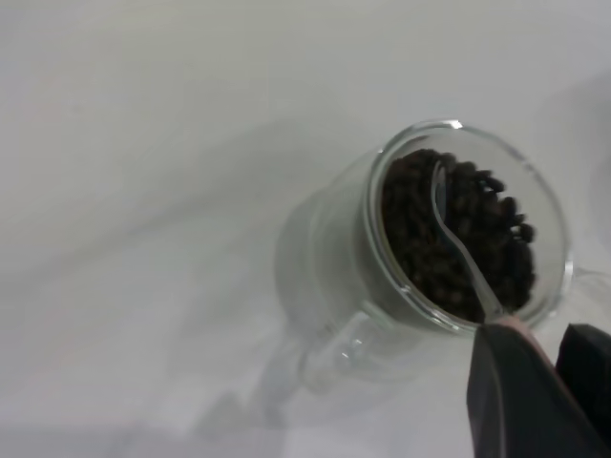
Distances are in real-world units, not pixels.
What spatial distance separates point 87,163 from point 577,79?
309mm

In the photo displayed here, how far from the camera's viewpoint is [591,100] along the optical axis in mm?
385

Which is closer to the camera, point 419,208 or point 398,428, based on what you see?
point 419,208

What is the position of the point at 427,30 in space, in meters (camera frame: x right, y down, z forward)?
(0.070, -0.126, 0.360)

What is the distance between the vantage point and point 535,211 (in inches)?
12.99

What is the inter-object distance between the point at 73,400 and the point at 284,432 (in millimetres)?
85

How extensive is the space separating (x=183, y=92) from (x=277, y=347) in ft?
0.439

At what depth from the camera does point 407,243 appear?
0.753ft

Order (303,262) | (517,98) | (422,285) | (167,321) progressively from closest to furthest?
(422,285)
(167,321)
(303,262)
(517,98)

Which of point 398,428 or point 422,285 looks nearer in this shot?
point 422,285

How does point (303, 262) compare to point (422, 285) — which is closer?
point (422, 285)

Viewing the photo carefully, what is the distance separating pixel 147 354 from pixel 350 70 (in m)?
0.190

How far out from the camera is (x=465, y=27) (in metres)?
0.372

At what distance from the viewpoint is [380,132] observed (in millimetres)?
320

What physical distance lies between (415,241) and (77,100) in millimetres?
167

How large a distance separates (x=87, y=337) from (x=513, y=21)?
325 millimetres

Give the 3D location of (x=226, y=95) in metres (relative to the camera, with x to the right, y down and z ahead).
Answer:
(-0.043, -0.071, 0.298)

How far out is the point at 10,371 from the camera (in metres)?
0.224

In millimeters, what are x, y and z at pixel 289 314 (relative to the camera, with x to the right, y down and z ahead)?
(-10, 36, 268)

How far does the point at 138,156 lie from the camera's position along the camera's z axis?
0.271 metres

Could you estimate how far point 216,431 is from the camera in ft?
0.789

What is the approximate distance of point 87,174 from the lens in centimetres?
26.0

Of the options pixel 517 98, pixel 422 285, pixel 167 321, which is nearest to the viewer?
pixel 422 285
